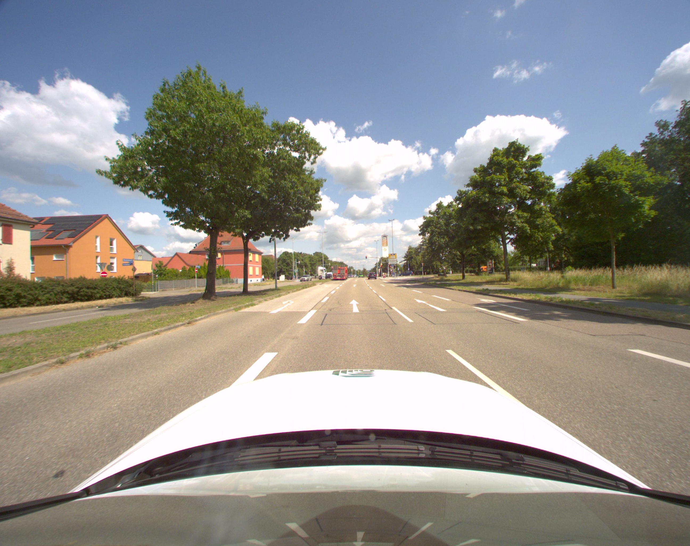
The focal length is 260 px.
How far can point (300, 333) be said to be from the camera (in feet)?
21.3

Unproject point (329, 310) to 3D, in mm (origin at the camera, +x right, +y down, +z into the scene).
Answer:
(-859, 1609, 10696)

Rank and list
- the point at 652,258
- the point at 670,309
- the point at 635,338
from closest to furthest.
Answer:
the point at 635,338 < the point at 670,309 < the point at 652,258

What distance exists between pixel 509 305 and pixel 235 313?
11.9 meters

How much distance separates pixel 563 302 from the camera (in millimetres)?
11291

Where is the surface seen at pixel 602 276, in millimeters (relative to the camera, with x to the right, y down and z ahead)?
(16429, 337, 16797)

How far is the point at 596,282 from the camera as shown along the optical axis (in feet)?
55.1

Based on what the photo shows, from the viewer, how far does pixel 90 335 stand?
243 inches

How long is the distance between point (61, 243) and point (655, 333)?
5250 cm

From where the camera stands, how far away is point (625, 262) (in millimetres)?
28695

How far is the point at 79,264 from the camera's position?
114 feet

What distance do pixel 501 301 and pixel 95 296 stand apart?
26.7 m

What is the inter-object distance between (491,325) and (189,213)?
14.7m

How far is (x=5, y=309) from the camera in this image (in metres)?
13.7

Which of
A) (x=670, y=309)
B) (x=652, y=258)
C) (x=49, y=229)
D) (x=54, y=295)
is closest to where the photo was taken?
(x=670, y=309)

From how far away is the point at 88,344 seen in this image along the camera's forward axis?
5.32 metres

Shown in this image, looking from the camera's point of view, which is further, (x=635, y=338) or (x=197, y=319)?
(x=197, y=319)

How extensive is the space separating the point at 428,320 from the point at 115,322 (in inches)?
391

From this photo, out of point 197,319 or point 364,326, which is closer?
point 364,326

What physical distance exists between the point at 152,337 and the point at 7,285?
16.2 m

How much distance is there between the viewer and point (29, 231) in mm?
20817

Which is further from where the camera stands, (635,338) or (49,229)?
(49,229)

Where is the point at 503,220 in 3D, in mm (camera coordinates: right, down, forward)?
(13868, -4525, 23338)
